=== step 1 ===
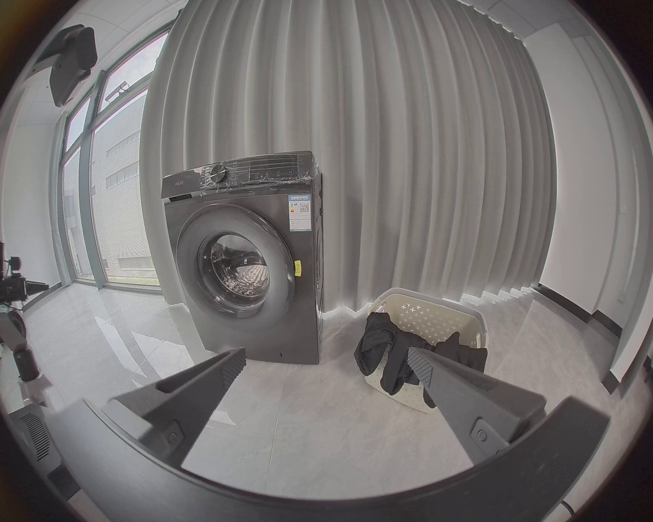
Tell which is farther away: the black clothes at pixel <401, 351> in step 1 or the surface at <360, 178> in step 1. The surface at <360, 178> in step 1.
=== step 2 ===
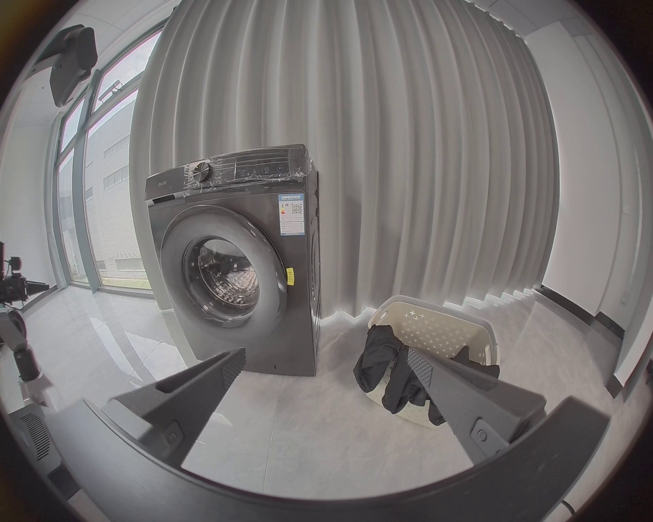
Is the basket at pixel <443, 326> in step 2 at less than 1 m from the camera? Yes.
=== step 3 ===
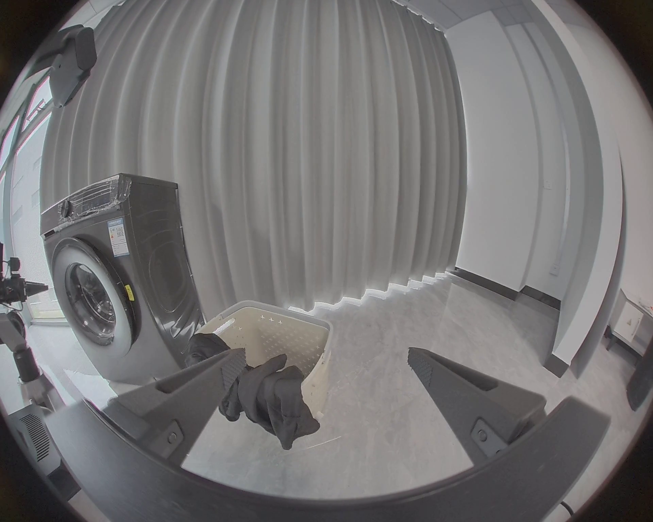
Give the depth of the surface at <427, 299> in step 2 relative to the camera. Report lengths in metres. 1.076 m.
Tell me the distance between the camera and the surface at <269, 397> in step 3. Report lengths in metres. 0.285 m.
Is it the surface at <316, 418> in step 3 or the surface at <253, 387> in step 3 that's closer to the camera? The surface at <253, 387> in step 3.
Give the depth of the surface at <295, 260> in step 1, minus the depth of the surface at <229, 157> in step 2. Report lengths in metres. 0.157 m.
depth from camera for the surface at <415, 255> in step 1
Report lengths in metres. 1.037 m.
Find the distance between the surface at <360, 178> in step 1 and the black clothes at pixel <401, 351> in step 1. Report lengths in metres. 0.801 m.
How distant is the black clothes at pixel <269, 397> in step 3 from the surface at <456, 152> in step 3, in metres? 2.058 m.
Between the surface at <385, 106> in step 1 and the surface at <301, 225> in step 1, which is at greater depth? The surface at <385, 106> in step 1.
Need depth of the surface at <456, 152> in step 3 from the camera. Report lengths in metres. 1.241 m.
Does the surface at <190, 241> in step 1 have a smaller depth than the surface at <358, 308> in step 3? Yes.
